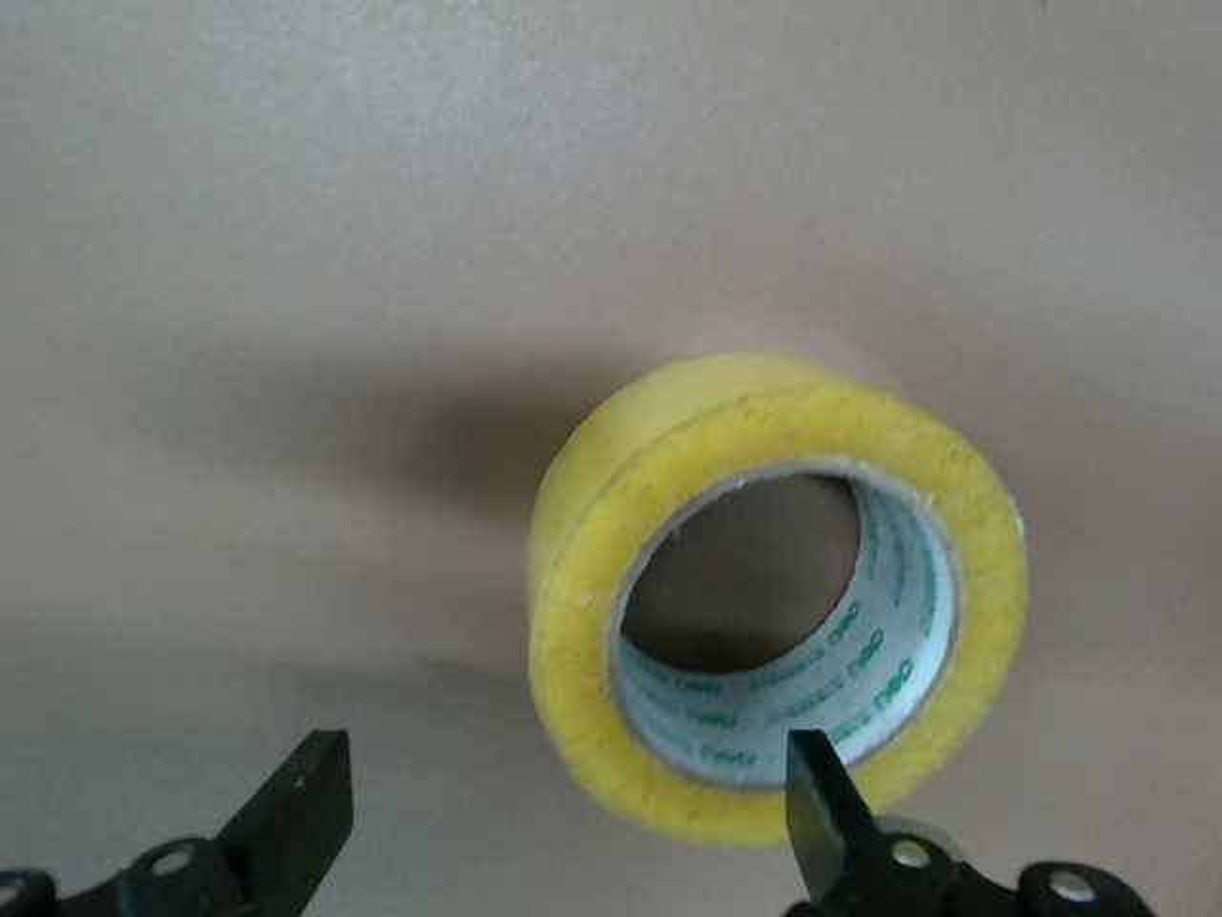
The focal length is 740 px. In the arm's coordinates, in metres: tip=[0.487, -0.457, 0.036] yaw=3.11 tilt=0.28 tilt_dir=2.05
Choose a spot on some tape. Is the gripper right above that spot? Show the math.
Tape: at (676, 749)
Spot straight below the gripper: (570, 746)
Gap right in the picture ≈ 0.023 m
Gap up in the picture ≈ 0.000 m
Picture right, in the arm's axes = (cos(yaw), sin(yaw)) = (cos(3.11), sin(3.11)) = (-1.000, 0.032)
Picture up, in the arm's axes = (-sin(yaw), cos(yaw)) = (-0.032, -1.000)
Move = gap right × picture right + gap up × picture up = 0.023 × (-1.000, 0.032) + 0.000 × (-0.032, -1.000) = (-0.023, 0.001) m
Goal = tip + move = (0.487, -0.457) + (-0.023, 0.001) = (0.464, -0.456) m
Length of the move = √((-0.023)² + 0.001²) = 0.023 m
Lined up (within 0.02 m)? 0.023 ≥ 0.02, so no
